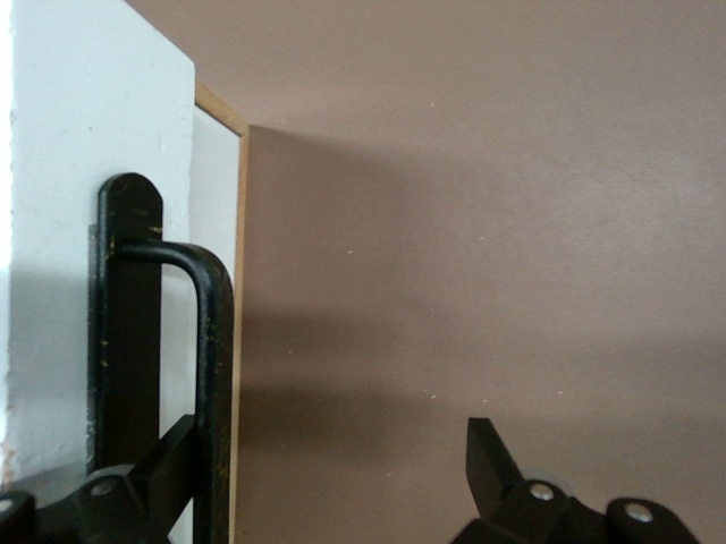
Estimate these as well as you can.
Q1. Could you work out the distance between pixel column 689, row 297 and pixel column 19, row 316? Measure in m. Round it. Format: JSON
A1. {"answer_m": 0.32}

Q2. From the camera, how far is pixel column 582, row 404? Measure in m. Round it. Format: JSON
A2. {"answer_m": 0.27}

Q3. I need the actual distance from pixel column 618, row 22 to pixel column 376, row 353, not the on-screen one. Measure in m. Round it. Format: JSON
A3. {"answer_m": 0.25}

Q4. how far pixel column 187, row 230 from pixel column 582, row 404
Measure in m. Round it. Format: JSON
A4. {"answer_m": 0.24}

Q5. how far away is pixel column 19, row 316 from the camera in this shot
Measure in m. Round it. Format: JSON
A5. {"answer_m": 0.11}

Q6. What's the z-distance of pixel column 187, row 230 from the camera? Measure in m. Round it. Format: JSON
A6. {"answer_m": 0.17}

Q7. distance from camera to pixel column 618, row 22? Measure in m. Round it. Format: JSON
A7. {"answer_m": 0.26}

